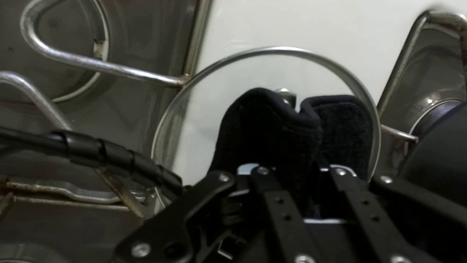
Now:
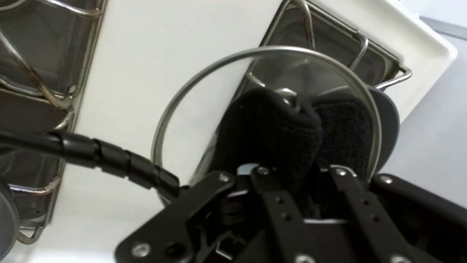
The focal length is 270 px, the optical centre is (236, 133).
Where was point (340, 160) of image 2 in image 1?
moved
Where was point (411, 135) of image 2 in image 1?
out of view
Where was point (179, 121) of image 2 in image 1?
hidden
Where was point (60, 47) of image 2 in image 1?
[137, 133]
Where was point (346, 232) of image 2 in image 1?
on the gripper
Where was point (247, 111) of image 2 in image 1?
moved
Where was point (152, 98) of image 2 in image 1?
hidden
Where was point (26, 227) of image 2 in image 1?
out of view
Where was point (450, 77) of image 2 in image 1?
out of view
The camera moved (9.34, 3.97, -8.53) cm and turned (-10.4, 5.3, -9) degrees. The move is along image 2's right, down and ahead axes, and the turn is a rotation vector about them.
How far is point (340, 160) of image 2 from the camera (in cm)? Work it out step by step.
In image 1: it moved, so can't triangulate
Depth by eye ~ 16.8 cm
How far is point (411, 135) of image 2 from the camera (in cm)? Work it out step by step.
In image 1: out of view, so can't triangulate
Depth by eye ~ 47.0 cm
